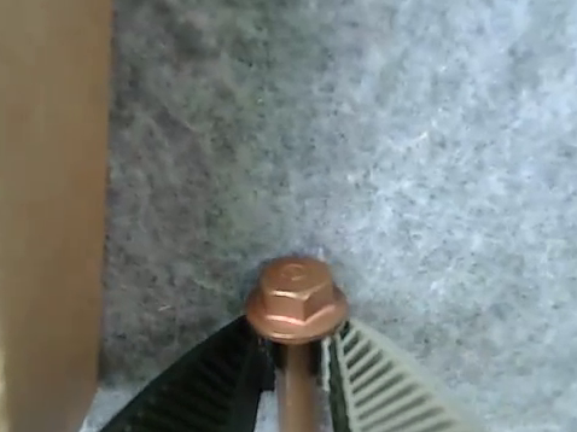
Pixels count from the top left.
the cardboard box at <38, 190> vs the copper hex-head bolt at <295, 299> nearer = the cardboard box
point <185, 386> depth value = 4.0 inches
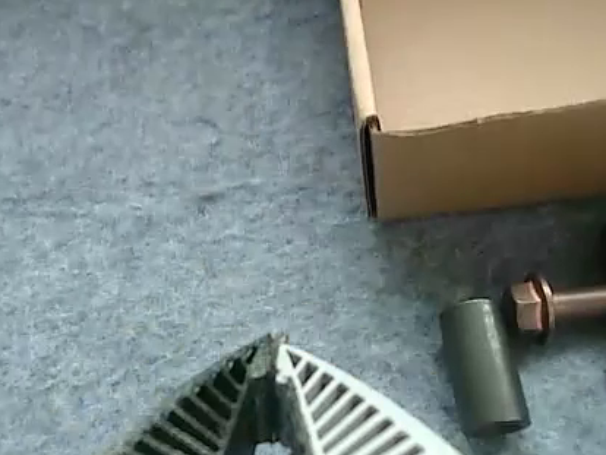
point <173, 94> vs point <496, 426> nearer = point <496, 426>
the box at <548, 125> depth value = 6.6 inches
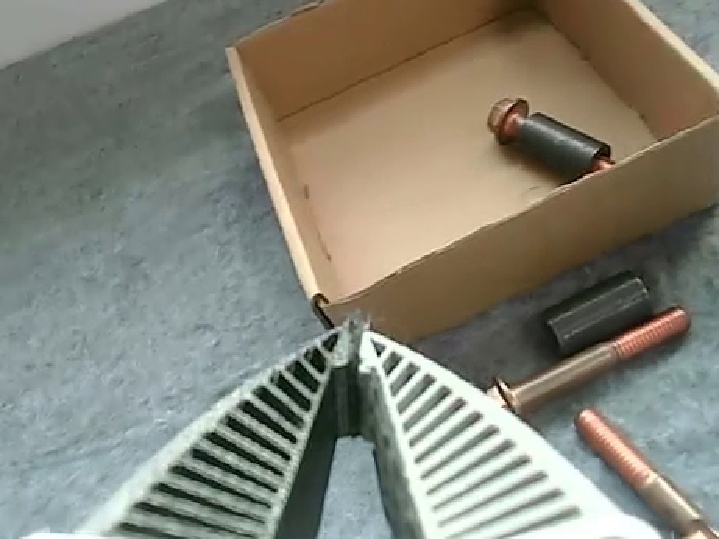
point <467, 377> vs point <453, 70> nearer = point <467, 377>
the spare sleeve at <601, 309> depth value = 9.1 inches
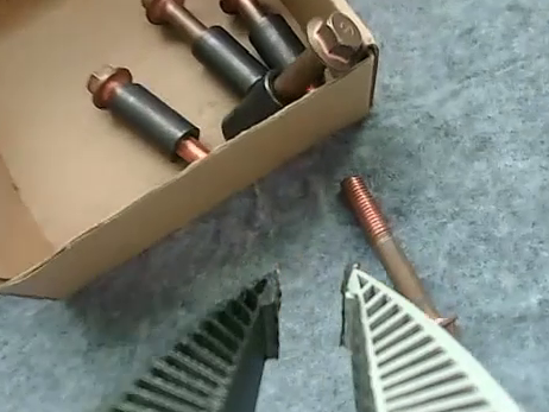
point <278, 131> vs point <412, 113> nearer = point <278, 131>
the grey carpet-like desk at <548, 97> depth value = 8.6 inches
